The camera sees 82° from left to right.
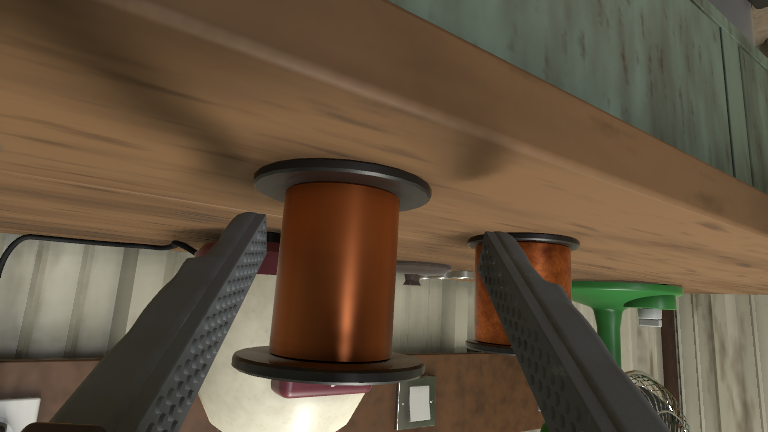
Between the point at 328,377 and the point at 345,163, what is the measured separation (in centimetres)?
7.5

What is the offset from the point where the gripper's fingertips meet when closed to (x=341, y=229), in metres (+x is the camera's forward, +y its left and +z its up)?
(0.005, 0.013, 0.005)

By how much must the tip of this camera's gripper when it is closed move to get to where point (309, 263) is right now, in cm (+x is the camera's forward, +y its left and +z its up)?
(0.4, 2.6, -0.8)

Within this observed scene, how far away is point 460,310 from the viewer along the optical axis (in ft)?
2.928

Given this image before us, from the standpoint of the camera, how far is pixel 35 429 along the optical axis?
67 millimetres

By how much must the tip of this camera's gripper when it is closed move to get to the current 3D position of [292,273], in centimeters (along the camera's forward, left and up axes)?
(0.7, 3.3, -1.3)

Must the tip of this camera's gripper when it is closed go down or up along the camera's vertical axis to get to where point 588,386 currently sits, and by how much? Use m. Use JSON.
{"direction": "down", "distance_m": 0.026}

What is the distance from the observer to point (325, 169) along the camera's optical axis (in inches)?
6.45

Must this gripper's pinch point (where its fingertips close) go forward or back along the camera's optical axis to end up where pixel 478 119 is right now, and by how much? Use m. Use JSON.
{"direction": "back", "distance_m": 0.034}

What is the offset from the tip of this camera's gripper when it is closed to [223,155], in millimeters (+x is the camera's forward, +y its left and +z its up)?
(2, 58, 33)

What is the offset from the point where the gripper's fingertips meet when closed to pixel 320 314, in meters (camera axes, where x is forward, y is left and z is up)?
(-0.001, 0.021, -0.027)

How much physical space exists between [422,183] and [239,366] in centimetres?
10.0

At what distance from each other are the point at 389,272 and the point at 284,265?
43mm

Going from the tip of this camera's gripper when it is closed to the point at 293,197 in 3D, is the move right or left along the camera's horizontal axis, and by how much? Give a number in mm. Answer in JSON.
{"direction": "left", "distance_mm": 34}

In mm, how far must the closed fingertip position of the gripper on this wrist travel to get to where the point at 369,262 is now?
11

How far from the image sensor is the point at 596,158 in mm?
168

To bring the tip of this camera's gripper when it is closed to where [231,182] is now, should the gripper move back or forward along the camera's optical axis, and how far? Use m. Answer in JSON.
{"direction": "forward", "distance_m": 0.042}

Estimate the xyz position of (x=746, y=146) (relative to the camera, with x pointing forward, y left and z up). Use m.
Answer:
(0.319, -0.261, 0.050)

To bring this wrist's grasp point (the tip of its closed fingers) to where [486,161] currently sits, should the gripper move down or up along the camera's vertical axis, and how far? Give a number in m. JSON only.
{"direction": "up", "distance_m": 0.029}

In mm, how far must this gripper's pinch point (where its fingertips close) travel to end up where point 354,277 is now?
16
